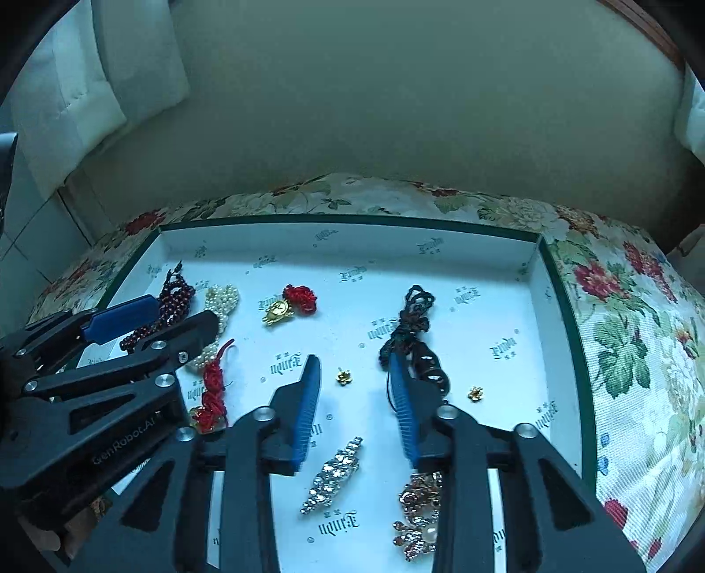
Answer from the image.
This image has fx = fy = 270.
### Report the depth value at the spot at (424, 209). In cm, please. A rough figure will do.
~24 cm

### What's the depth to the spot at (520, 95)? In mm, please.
~225 mm

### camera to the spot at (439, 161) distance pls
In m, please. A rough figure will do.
~0.33 m

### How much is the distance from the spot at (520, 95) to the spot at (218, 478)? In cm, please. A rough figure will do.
~47 cm

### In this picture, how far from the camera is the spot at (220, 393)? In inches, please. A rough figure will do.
~5 in

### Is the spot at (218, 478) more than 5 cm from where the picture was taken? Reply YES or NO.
YES

